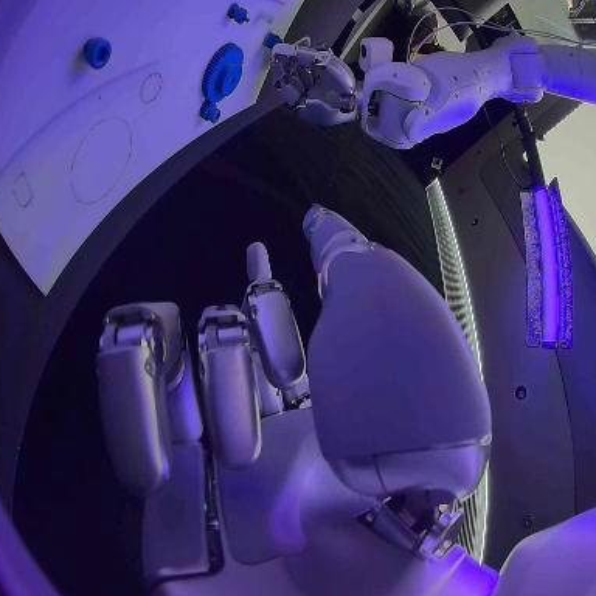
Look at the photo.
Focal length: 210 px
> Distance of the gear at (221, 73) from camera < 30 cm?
Yes
